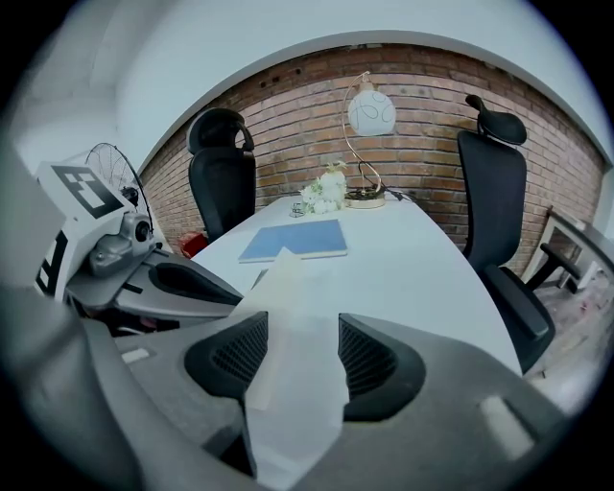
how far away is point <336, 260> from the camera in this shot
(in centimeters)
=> 23.8 centimeters
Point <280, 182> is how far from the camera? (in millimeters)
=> 770 millimeters
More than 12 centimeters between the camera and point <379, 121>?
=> Yes
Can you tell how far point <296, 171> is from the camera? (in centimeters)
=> 70.7 centimeters
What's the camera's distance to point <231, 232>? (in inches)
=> 17.3 inches
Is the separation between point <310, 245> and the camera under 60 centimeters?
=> Yes
